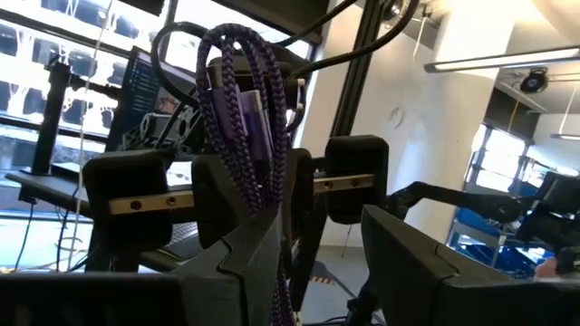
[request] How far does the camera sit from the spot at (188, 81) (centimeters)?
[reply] 111.4 cm.
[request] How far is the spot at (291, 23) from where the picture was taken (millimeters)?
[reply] 3436 mm.
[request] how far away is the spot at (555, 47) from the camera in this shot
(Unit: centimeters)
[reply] 212.5 cm.
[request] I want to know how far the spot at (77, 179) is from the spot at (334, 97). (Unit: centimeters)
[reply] 280.5 cm.
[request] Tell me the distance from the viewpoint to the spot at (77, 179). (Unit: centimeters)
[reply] 104.3 cm.
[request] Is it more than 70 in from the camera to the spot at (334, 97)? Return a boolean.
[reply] True
